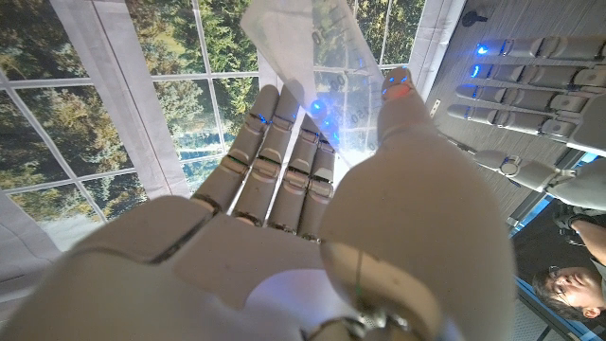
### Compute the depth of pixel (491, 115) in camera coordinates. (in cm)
The camera is 24cm from pixel (491, 115).

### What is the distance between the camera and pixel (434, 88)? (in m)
The camera is 1.75m from pixel (434, 88).

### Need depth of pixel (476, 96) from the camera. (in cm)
Its depth is about 25cm.

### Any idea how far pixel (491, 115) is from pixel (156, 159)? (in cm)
Around 66cm.

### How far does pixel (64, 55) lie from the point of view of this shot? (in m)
Roughly 0.38m.

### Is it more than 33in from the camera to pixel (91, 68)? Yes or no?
no

